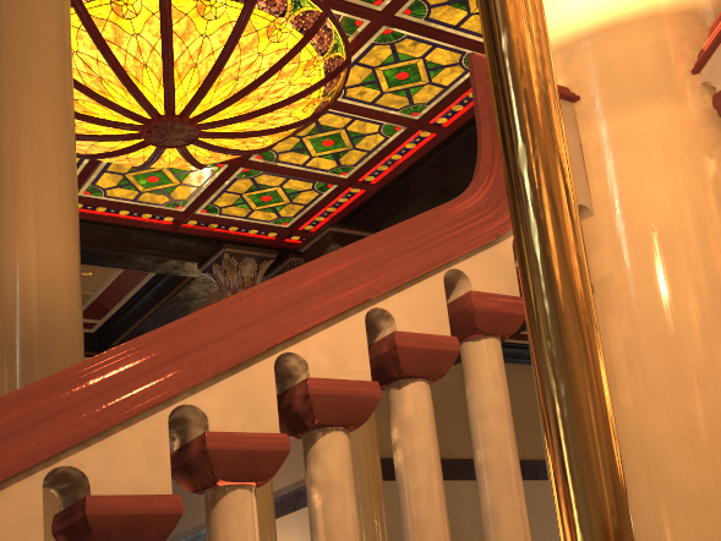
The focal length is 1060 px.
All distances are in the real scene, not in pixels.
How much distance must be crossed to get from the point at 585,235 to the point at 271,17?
679 cm

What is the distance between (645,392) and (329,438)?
500 millimetres

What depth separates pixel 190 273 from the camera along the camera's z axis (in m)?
12.2

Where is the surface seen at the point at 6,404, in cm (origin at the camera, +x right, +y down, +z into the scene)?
(-34, 13, 105)

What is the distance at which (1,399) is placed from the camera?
1059 millimetres

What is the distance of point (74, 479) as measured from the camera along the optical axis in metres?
1.04

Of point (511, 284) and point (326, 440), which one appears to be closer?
point (326, 440)

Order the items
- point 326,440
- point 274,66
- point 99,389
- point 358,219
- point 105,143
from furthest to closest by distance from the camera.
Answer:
point 358,219 > point 105,143 > point 274,66 > point 326,440 > point 99,389

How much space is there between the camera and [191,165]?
976cm

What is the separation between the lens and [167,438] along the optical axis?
109cm

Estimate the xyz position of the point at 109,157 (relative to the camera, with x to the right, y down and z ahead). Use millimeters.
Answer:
(-2101, -928, 9170)

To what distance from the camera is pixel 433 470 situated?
1.28 m

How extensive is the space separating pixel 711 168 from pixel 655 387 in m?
0.34

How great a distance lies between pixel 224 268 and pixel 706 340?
10.4 metres

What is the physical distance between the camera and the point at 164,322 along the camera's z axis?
13.6m

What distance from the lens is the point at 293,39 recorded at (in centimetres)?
832

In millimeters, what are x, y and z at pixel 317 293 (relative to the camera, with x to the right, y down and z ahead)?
(-49, 28, 1280)

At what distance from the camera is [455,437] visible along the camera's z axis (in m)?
16.5

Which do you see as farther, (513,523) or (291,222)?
(291,222)

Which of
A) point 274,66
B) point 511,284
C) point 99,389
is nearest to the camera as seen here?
point 99,389

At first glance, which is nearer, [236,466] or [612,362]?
[236,466]

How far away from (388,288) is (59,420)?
0.44 m

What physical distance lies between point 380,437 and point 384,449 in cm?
20
